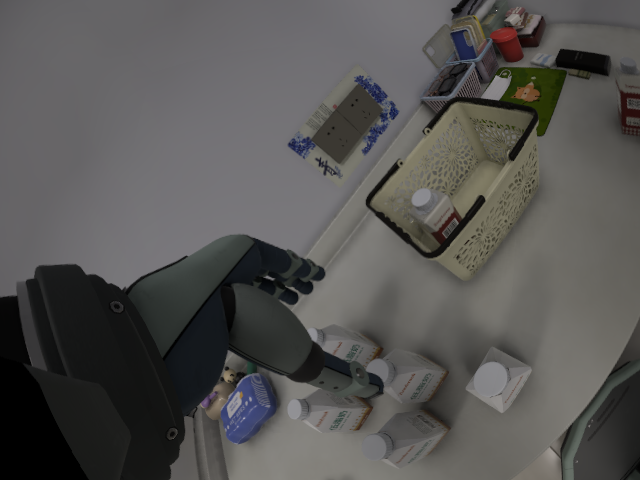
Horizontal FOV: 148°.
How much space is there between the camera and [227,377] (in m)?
0.590

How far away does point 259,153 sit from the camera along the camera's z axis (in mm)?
471

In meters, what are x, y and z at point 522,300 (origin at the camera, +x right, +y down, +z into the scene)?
(0.275, 0.082, 0.251)

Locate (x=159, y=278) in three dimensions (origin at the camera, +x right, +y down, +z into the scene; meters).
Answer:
(-0.047, 0.011, 0.062)

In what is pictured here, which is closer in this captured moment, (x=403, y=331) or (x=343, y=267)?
(x=403, y=331)

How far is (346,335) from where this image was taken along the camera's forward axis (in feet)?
1.147

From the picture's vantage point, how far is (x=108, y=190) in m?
0.375

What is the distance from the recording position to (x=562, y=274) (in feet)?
0.707

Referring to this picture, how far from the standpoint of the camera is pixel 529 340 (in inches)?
8.60

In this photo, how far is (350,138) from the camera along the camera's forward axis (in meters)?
0.513

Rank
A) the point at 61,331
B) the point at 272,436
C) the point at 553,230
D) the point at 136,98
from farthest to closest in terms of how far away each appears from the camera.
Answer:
the point at 272,436, the point at 136,98, the point at 553,230, the point at 61,331

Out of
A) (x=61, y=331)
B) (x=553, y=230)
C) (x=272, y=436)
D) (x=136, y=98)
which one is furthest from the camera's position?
(x=272, y=436)

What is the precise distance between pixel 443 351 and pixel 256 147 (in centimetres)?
49.3

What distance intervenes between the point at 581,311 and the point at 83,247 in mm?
901

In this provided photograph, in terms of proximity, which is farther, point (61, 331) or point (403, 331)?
point (403, 331)

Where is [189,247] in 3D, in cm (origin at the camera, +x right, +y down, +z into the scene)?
(-28.7, 1.6, 49.4)

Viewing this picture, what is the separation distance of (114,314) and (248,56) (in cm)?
51.5

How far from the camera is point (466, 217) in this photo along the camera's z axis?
0.231m

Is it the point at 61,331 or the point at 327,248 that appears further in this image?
the point at 327,248

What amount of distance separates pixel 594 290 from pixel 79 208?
2.959ft

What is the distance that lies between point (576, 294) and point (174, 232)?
0.704 metres

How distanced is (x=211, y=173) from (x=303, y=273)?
390mm

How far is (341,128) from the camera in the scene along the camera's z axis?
49.7cm
